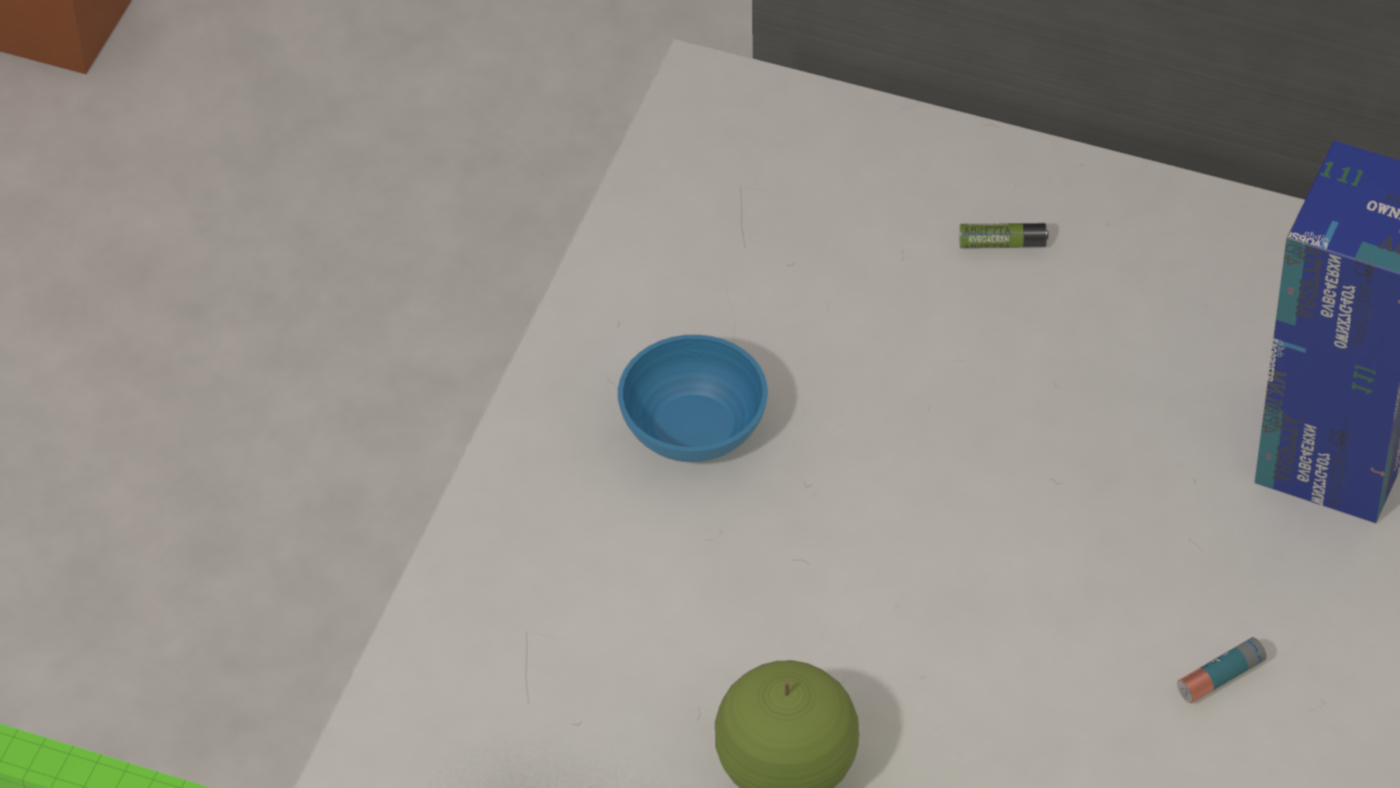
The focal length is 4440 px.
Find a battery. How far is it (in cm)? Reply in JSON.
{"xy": [1003, 235], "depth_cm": 256.2}
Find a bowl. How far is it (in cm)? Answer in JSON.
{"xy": [692, 397], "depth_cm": 250.1}
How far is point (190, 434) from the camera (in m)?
3.49
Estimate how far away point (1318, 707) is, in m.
2.37
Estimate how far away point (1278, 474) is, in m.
2.45
